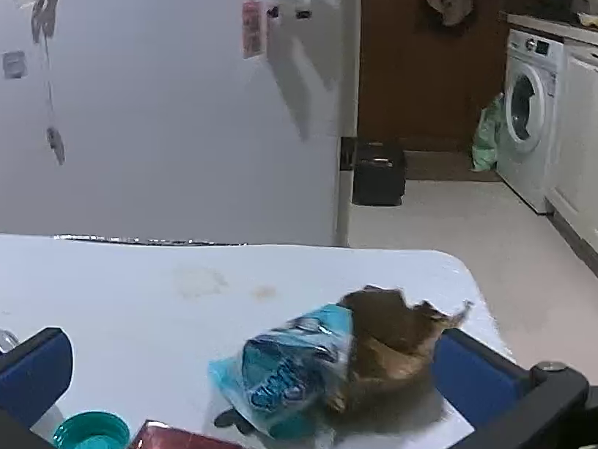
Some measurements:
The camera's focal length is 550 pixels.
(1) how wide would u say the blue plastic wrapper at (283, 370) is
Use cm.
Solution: 5.6cm
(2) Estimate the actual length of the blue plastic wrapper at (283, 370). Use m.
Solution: 0.080m
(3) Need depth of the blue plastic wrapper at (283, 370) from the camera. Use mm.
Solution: 324mm
